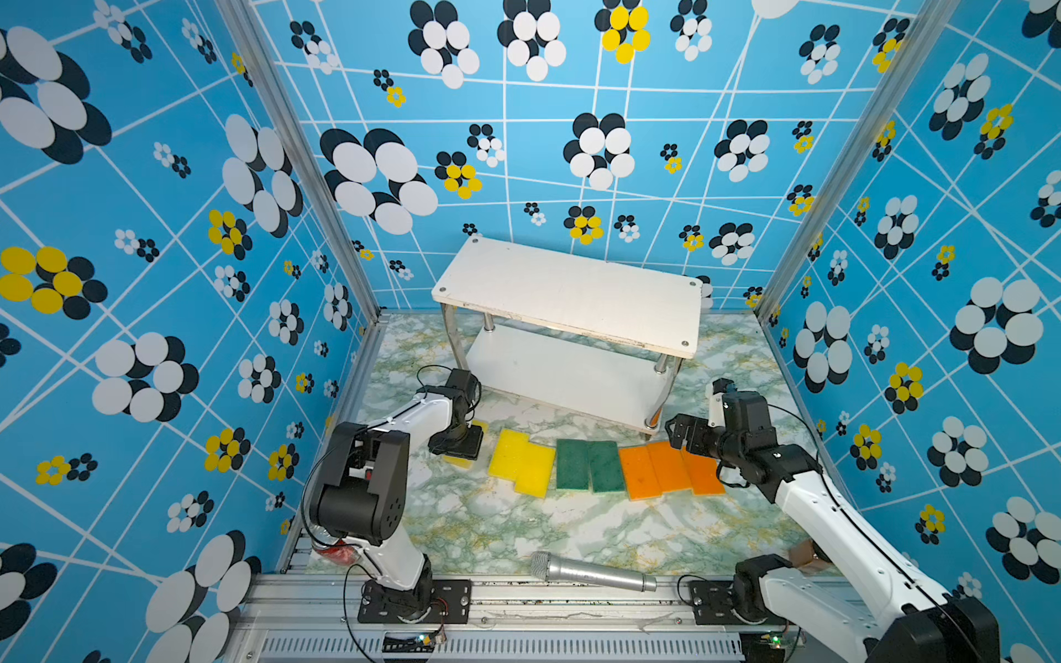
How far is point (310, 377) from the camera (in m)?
0.962
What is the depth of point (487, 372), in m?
1.005
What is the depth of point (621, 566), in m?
0.797
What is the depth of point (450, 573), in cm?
79.0
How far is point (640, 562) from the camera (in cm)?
80.0
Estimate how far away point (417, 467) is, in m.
0.931
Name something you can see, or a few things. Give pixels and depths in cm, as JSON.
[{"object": "white two-tier shelf", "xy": [607, 352], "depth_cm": 105.9}, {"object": "silver microphone", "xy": [545, 566], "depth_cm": 75.4}]
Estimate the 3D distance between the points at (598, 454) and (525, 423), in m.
0.191
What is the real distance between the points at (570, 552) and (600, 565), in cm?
6.3
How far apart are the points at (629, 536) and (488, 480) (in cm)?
32.2
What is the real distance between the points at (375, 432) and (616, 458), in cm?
56.6
